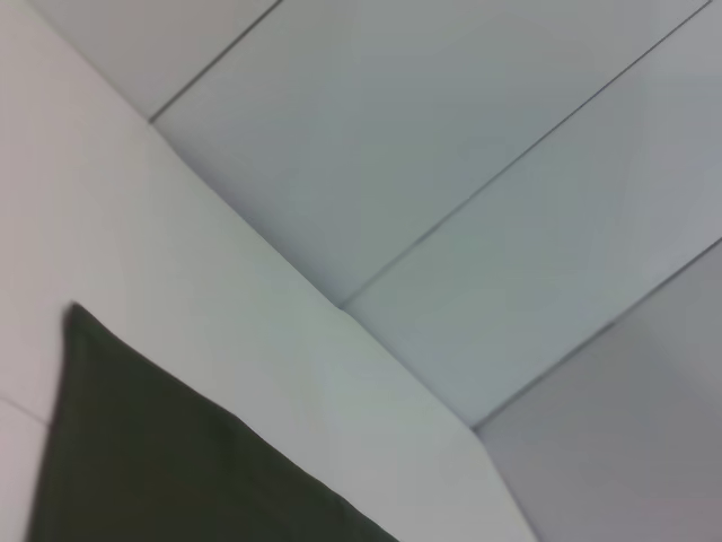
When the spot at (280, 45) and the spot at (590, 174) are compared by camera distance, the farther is the spot at (590, 174).
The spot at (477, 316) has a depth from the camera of 107.9 cm.
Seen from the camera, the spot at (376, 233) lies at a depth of 97.5 cm.
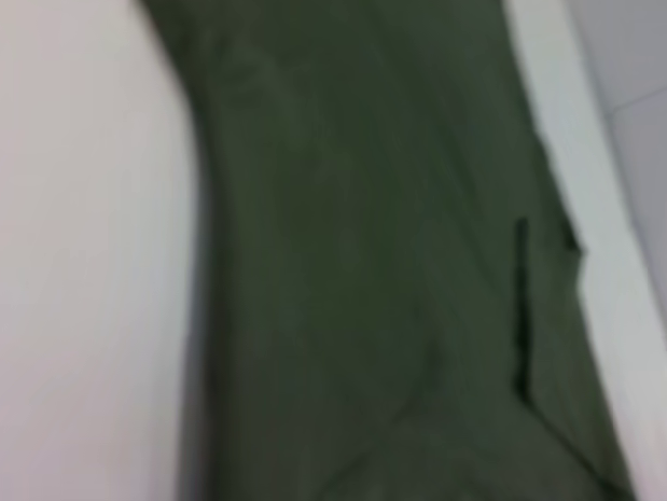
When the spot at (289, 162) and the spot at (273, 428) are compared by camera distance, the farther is the spot at (289, 162).
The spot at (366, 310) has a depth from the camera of 33.5 cm.
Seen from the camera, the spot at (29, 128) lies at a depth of 21.8 cm.
